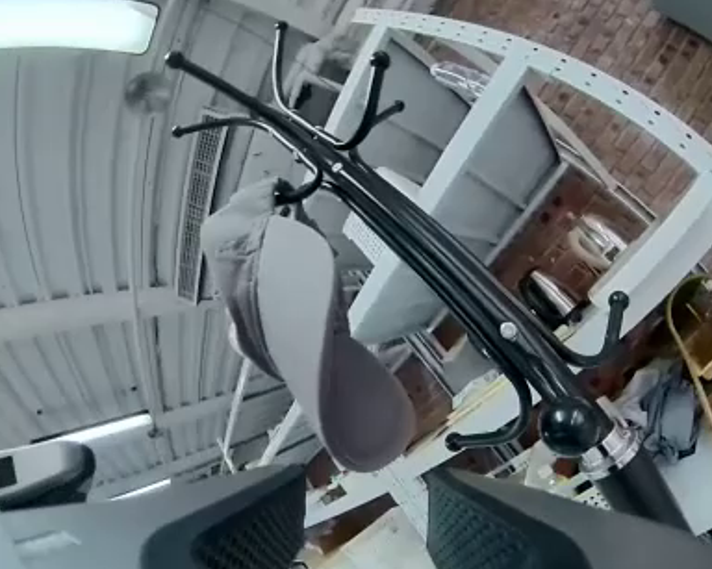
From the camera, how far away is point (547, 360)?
0.168 metres

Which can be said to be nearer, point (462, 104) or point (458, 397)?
point (458, 397)

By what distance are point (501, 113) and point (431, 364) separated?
101.0 cm

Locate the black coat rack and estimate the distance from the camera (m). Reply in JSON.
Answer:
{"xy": [460, 288], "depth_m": 0.219}

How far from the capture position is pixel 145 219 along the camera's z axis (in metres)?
1.530

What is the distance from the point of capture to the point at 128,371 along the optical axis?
7.074ft

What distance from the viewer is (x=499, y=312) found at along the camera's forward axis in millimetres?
195

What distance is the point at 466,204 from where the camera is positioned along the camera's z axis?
707mm

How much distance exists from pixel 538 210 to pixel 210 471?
6.819 metres

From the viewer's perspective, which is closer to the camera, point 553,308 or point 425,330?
point 553,308

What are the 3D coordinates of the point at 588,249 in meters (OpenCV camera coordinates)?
(0.591, -0.112, 0.598)

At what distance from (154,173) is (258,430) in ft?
6.825

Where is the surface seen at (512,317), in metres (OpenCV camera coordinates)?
(0.115, 0.022, 0.188)

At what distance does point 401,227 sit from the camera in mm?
262

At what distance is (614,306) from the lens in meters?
0.207

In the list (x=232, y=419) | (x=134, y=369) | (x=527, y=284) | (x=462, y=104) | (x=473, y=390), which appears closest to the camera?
(x=473, y=390)

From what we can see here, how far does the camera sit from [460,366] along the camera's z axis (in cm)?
91.3

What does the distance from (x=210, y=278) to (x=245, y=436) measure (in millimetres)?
1335
